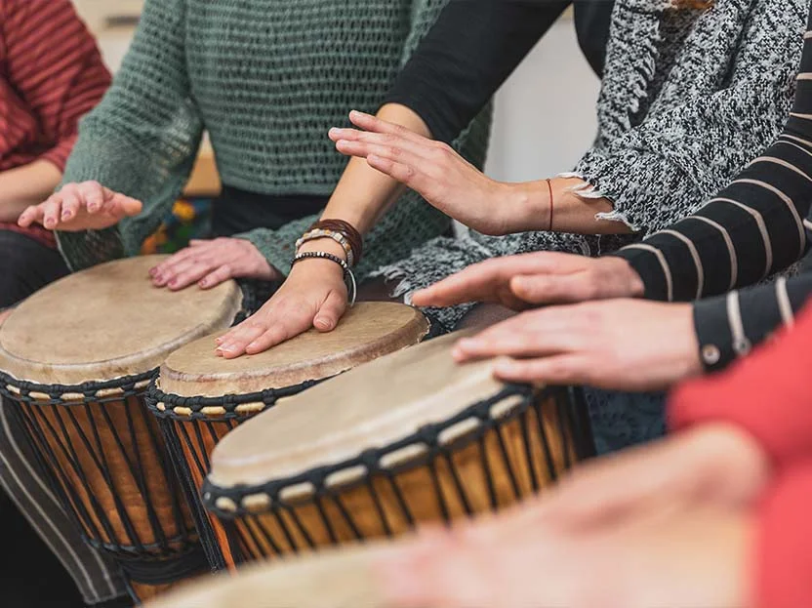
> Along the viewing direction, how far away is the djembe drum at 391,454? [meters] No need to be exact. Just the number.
1.1
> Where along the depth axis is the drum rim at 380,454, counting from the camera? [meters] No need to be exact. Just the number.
1.1
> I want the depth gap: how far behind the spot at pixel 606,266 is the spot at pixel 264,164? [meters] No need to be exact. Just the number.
0.6
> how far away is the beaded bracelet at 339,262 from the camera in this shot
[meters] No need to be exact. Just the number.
1.5
